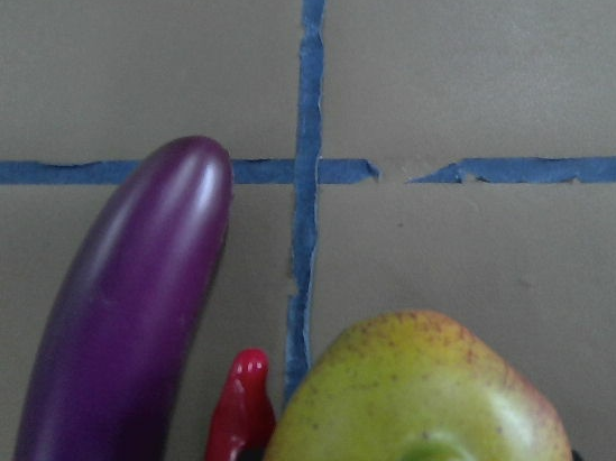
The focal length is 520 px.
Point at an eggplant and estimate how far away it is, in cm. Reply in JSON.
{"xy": [120, 325], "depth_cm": 15.5}
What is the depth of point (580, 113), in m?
0.20
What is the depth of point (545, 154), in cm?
19.8
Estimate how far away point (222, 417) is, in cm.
15.1
